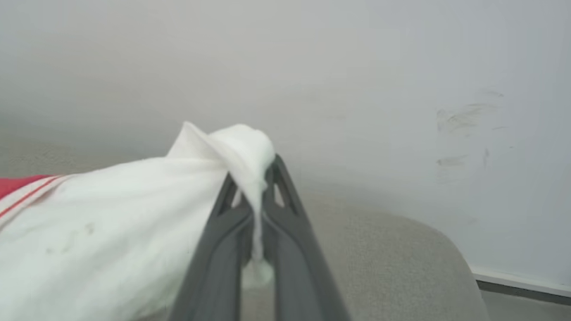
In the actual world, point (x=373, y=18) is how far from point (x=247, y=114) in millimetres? 258 millimeters.
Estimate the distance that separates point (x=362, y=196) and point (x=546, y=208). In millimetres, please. 345 millimeters.
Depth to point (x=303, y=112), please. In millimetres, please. 597 millimeters.
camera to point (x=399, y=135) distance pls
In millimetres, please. 610 millimeters.
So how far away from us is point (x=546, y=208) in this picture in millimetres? 687 millimeters.
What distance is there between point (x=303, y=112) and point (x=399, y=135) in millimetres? 172 millimeters.
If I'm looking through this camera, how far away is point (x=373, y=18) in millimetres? 488 millimeters.
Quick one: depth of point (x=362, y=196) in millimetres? 711 millimeters.
